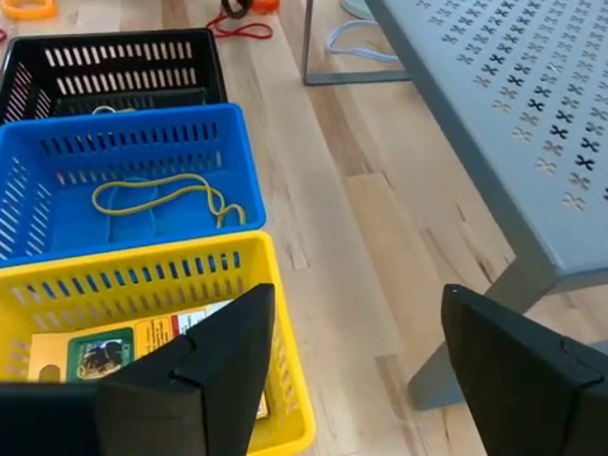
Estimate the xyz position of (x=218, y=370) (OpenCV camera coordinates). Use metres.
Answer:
(-0.013, 0.023, 0.066)

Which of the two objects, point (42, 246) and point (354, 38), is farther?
point (354, 38)

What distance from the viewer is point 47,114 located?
34.9 centimetres

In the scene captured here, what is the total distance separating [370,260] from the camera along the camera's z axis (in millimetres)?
292

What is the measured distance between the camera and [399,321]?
0.265 metres

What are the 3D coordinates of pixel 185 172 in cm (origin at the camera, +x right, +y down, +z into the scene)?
(-9.1, -4.3, 32.1)

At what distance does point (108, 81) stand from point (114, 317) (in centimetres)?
22.5

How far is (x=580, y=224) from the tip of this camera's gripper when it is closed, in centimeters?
7.3

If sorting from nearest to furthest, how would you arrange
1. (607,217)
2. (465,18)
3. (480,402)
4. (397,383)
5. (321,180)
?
(480,402)
(607,217)
(465,18)
(397,383)
(321,180)

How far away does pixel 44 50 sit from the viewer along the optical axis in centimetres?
33.5

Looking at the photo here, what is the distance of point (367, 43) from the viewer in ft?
1.515

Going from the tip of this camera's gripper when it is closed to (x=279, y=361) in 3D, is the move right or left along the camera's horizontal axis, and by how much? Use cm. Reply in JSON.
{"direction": "left", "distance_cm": 2.7}

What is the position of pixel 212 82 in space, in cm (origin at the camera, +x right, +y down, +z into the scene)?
(-7.6, -12.1, 34.7)

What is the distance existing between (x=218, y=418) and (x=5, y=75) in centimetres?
34.4

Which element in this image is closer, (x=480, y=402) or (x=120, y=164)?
(x=480, y=402)

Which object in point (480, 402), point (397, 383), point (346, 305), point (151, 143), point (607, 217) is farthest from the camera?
point (151, 143)

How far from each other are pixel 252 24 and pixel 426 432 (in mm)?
444

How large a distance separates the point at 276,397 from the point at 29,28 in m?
0.459

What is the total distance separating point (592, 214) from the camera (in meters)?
0.123

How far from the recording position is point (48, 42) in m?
0.333

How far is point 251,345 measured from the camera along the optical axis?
0.083 m

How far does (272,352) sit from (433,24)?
0.598 feet

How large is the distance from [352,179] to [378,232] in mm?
55

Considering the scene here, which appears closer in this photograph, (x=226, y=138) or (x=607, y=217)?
(x=607, y=217)

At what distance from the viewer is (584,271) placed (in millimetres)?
112

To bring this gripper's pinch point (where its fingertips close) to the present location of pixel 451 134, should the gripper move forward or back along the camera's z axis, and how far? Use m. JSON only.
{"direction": "forward", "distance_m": 0.046}

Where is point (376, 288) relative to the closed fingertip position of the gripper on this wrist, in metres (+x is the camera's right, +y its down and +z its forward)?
(0.035, 0.022, 0.170)
